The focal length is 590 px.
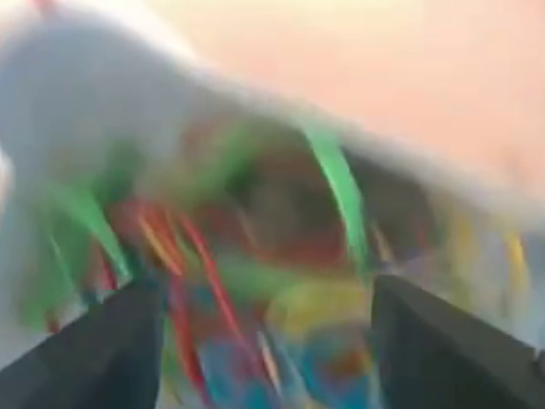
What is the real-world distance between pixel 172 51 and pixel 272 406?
0.128 metres

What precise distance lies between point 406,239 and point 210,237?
0.221ft

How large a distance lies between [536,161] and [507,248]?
0.031 metres

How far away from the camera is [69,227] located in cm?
19.5

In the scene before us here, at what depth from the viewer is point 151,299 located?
93 millimetres

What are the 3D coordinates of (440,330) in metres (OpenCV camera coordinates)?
(0.024, 0.018, 0.086)

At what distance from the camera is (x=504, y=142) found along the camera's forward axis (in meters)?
0.204

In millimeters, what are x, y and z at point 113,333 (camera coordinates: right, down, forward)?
(-22, 18, 79)

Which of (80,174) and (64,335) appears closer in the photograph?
(64,335)

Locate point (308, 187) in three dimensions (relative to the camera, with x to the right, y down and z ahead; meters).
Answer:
(0.011, -0.006, 0.193)

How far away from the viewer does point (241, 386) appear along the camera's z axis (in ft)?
0.664

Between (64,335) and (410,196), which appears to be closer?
(64,335)

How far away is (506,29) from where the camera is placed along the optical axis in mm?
201

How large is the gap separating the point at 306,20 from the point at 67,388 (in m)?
0.165

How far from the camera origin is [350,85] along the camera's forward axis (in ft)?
0.667

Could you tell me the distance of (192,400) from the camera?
204 millimetres

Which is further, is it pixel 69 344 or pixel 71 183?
pixel 71 183

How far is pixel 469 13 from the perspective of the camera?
0.201 metres

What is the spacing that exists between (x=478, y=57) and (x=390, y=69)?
2.9cm

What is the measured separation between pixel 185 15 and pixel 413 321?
0.147m

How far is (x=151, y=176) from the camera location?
0.195 metres
